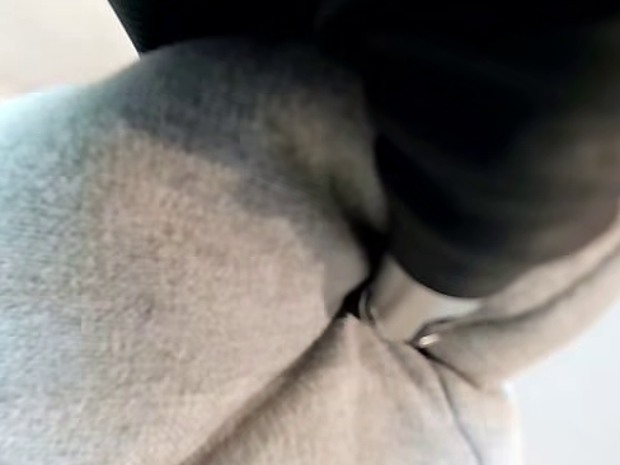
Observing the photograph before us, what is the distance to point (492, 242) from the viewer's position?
66 mm

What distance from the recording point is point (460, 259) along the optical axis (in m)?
0.070

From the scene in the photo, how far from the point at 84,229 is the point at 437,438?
8.6 cm

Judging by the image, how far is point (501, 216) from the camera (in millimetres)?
63

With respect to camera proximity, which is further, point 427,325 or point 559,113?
point 427,325

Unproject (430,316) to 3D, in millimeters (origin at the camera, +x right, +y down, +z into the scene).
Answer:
(26, 18, 85)

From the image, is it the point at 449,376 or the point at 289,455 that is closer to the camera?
the point at 289,455

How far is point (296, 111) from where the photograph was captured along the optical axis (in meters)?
0.072

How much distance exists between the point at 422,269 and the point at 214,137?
1.78 inches

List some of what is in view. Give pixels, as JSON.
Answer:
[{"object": "grey cloth", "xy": [173, 310]}]

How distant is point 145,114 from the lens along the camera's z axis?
0.246 ft

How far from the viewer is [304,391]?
0.077 metres

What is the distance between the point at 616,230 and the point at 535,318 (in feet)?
0.079

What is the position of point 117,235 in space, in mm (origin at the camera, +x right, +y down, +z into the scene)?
(-33, 1, 71)

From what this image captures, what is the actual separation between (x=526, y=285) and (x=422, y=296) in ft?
0.068

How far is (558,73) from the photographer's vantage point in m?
0.048

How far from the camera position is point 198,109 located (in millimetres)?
75
